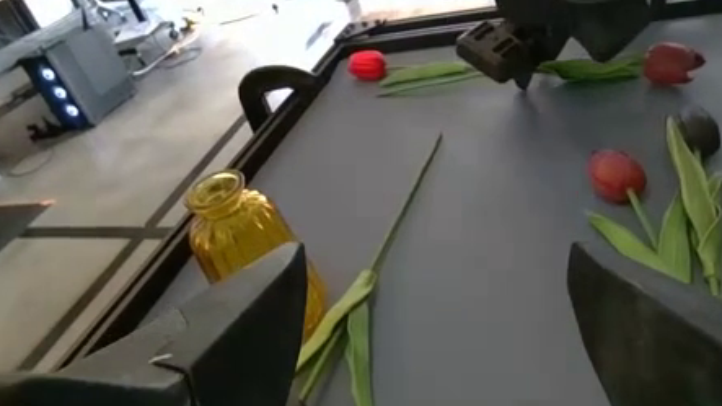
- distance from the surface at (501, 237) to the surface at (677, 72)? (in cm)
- Just about 23.1 cm.
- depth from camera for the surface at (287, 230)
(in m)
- The surface at (287, 230) sits about 0.317 m away.
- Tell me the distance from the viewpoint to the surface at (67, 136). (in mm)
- It's about 3112 mm away.
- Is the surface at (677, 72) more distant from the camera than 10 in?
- yes
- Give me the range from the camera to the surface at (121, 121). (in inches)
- About 121.0 in from the camera.
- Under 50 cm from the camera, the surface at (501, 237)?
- yes
